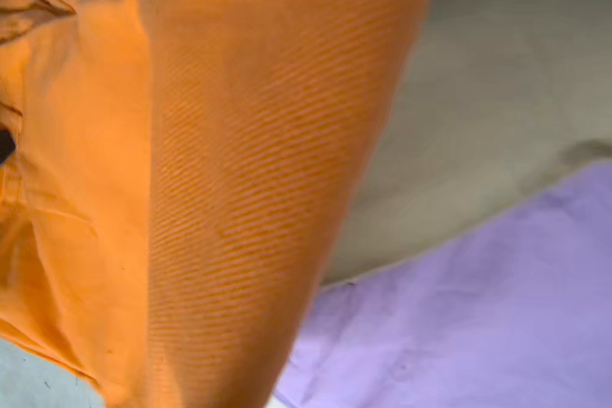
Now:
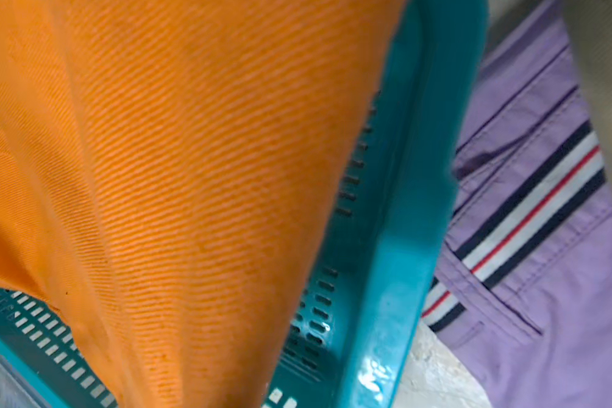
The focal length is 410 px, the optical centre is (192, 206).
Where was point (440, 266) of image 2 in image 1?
hidden
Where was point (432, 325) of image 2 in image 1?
hidden
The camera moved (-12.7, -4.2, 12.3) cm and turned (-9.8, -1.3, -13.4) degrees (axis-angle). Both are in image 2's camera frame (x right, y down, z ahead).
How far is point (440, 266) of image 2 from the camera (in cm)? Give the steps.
Match in image 1: hidden, so can't triangulate
Depth ≈ 18.1 cm
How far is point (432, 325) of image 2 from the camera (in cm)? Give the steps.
Match in image 1: hidden, so can't triangulate
Depth ≈ 19.3 cm
